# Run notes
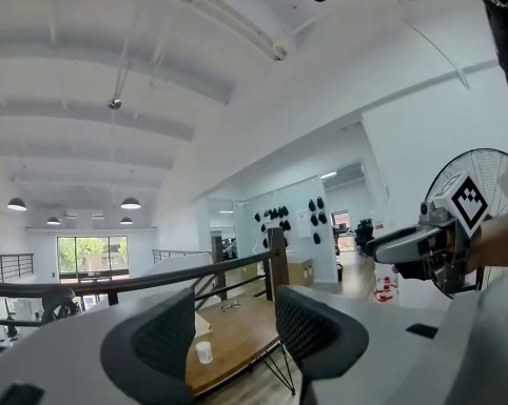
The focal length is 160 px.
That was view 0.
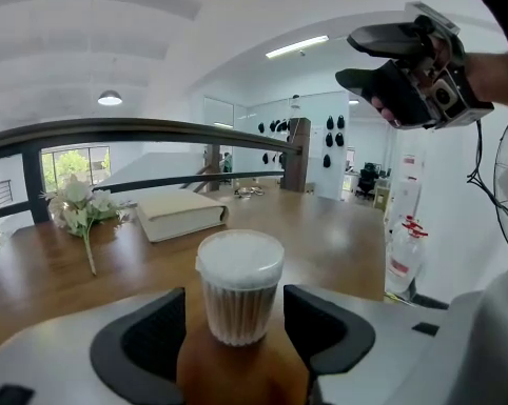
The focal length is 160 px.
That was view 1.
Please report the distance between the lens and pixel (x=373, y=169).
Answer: The depth is 4.57 meters.
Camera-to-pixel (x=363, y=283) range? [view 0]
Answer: Close to 2.55 meters.
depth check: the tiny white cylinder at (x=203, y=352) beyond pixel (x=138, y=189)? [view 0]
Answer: No.
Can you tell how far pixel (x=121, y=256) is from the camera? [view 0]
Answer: It's roughly 4.77 meters from the lens.
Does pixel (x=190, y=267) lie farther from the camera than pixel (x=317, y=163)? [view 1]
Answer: No.
